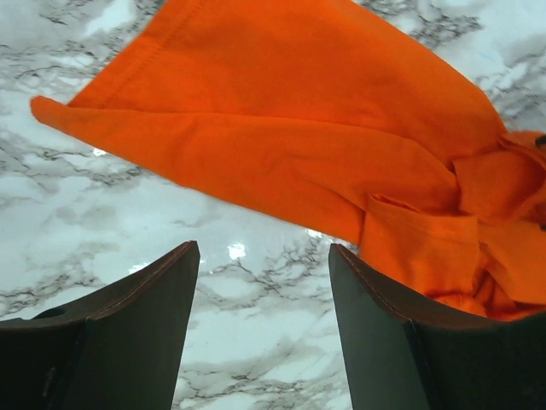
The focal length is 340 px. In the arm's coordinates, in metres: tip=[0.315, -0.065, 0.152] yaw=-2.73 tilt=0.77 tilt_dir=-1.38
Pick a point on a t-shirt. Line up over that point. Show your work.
T-shirt: at (299, 128)
Where the gripper would land: (235, 211)
Gap right in the image ~ 0.052 m
Gap up in the image ~ 0.067 m
Image right, in the arm's axes = (cos(yaw), sin(yaw)) = (cos(-2.73), sin(-2.73)) = (-0.916, -0.400)
Image up, in the arm's axes = (-sin(yaw), cos(yaw)) = (0.400, -0.916)
Move = gap right * image right + gap up * image up = 0.052 * (-0.916, -0.400) + 0.067 * (0.400, -0.916) = (-0.021, -0.082) m
Target = tip + move = (0.315, -0.065) + (-0.021, -0.082) = (0.294, -0.147) m
Distance to move = sqrt((-0.021)**2 + (-0.082)**2) = 0.085 m
Lined up already (within 0.02 m)? 0.085 >= 0.02, so no
